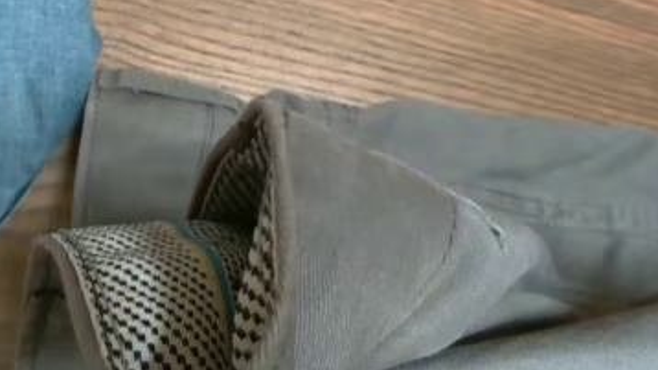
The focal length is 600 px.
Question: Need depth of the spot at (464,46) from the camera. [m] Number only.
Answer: 0.262

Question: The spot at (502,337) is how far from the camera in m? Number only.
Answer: 0.249

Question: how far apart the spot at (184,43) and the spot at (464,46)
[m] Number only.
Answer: 0.118

